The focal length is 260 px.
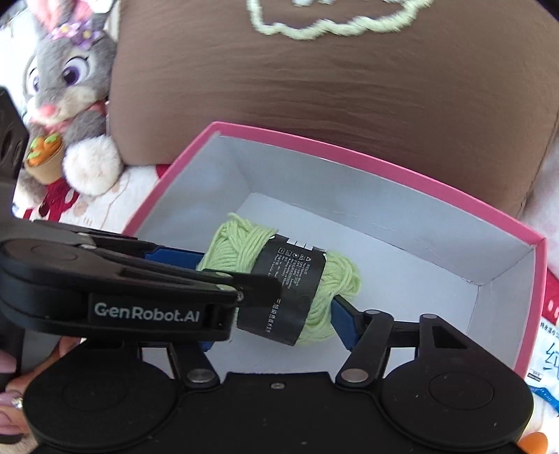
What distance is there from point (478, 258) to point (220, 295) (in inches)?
7.87

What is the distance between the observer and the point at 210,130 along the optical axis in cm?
21.5

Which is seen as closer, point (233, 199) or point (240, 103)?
point (240, 103)

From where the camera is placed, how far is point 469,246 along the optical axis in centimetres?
16.2

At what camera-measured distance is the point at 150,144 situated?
333 millimetres

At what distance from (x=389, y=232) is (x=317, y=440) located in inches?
8.25

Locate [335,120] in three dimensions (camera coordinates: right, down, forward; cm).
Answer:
(4.6, -9.6, 18.6)

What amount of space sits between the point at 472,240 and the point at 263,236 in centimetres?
15.4

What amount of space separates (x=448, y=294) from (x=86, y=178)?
21.23 inches

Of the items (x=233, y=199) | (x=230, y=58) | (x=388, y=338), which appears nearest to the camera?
(x=388, y=338)

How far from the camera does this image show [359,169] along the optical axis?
0.565 feet

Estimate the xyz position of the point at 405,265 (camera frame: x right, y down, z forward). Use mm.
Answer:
(121, 22, 225)

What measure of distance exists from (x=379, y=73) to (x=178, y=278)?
0.175 metres

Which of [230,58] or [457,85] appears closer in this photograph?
[457,85]

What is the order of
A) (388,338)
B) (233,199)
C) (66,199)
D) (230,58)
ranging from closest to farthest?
(388,338), (230,58), (233,199), (66,199)

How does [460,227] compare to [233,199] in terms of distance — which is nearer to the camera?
[460,227]

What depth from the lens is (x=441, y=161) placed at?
0.162 meters

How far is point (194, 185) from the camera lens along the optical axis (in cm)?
22.8

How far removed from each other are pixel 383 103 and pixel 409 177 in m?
0.057

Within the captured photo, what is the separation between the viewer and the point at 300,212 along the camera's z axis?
0.276m

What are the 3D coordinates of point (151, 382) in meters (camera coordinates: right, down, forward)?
(-0.030, 0.033, 0.050)

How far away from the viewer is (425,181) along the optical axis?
0.473 ft

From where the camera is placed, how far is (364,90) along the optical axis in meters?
0.156
